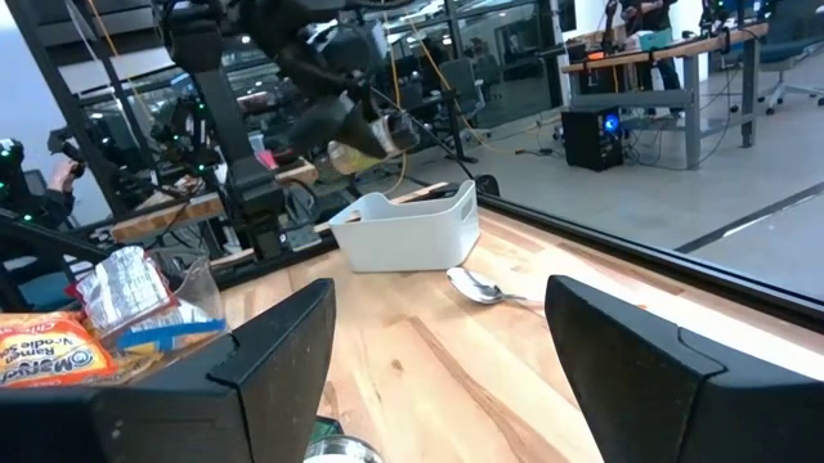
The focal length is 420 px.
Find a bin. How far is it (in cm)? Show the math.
Position in the image: (406, 232)
Opposite edges: (336, 240), (477, 222)
Apparent size = √((477 - 336)² + (240 - 222)²) = 142 px
Actual size ≈ 20.3 cm
Depth = focal length × actual size / apparent size = 420 × 20.3 / 142 = 60.0 cm
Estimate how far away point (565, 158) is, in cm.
393.2
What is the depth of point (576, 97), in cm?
354.2
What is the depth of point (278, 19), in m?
0.40
